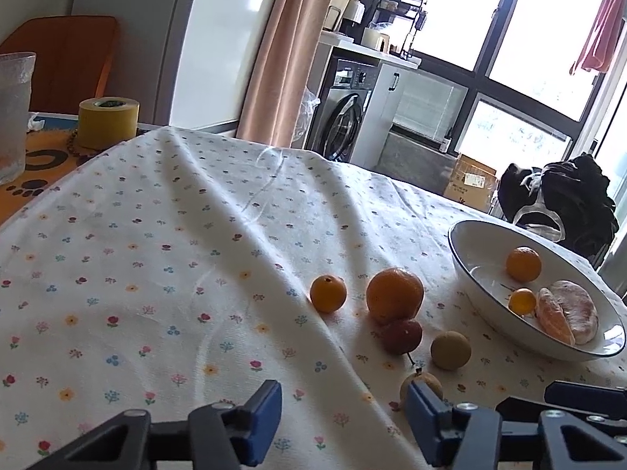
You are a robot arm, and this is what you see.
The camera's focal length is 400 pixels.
If you were moving the white bowl at 480,246 instead, would you move it left or right, as the camera sees it, to put it dead centre?
=> left
Suppose a caption reads 'the small brown fruit at 450,348 appears on the right side of the small orange at 328,292'. Is the caption correct?
=> yes
Someone behind the camera has a finger on the small orange at 328,292. Should I tell them to slide it right or left to reach the small brown fruit at 450,348?
=> right
To centre the white bowl at 480,246 in the frame, would a right or left pan of the camera help?
=> right
